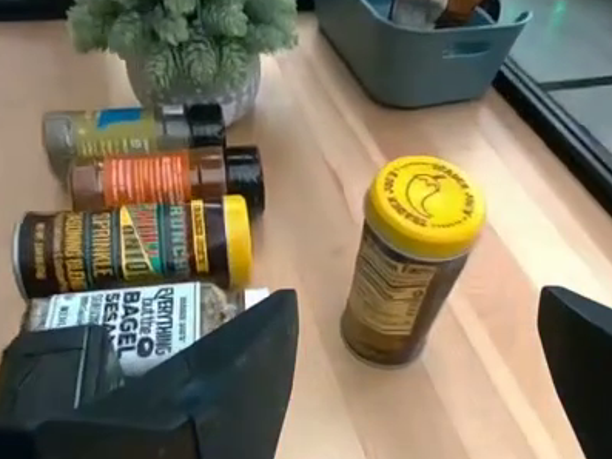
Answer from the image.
Input: Work out how far the yellow-lidded jar located at [412, 261] is from the camera's viewpoint. [centimeters] Digits only.
Output: 20.1
Input: What is the Euclidean distance between point [322, 395] and the yellow-lidded jar located at [412, 261]? [centimeters] Digits only.
Output: 9.6
Input: Estimate how far from the lens point [57, 153] is. [centimeters] Digits only.
Output: 31.4
Input: How far away from the viewer does point [173, 133] sit? [centimeters] Digits only.
Output: 32.3
